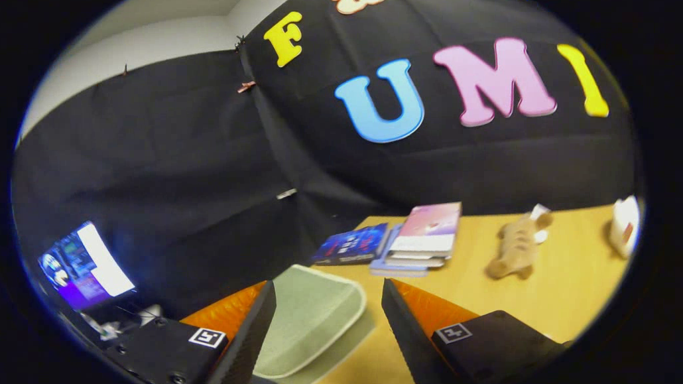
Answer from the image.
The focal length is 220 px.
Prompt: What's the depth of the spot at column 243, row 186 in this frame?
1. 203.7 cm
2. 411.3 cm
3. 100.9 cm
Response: 3

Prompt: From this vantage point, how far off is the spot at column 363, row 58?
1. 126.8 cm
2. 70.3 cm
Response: 2

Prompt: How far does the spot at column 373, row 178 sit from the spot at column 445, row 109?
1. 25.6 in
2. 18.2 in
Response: 2

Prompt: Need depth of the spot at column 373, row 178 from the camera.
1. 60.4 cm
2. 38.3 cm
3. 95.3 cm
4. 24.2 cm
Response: 3

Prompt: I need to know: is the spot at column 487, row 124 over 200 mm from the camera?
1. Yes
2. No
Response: 1

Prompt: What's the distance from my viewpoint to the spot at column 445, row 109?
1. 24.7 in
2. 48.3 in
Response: 1

